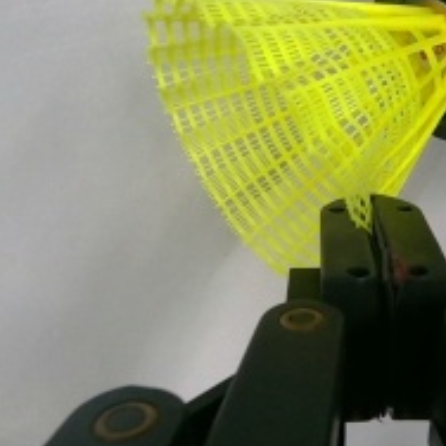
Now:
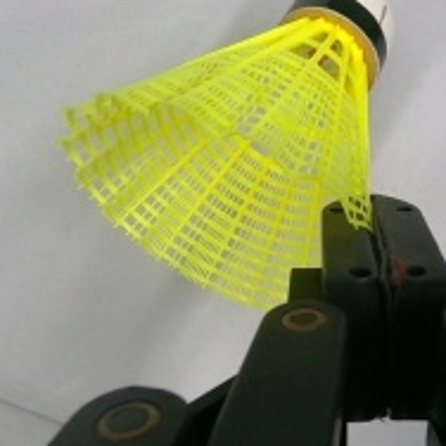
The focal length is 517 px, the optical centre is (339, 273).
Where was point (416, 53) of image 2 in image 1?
hidden
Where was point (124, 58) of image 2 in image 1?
[62, 77]
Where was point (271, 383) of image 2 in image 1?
on the gripper
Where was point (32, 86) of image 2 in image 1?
out of view
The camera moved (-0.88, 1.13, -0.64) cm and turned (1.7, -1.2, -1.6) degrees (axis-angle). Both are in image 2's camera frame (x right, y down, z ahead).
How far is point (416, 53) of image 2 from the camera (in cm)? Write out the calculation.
Same point in image 1: hidden, so can't triangulate
Estimated depth ≈ 17.0 cm
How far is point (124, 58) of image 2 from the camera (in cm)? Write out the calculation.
Same point in image 1: (62, 77)
Lens distortion: small
Corrected for the turn = (62, 77) rotated by (-1.7, 1.2, 1.6) degrees = (84, 89)
Shift in x = 84 - 124 = -40 px
Pixels from centre = 84 - 339 = -255 px
Depth = (focal length * move right - pixels from centre * move ahead) / shift = (517 * (-0.88) - (-255) * (-0.64)) / (-40) = (-454.96 - 163.2) / (-40) = -618.16 / (-40) = 15.5 cm
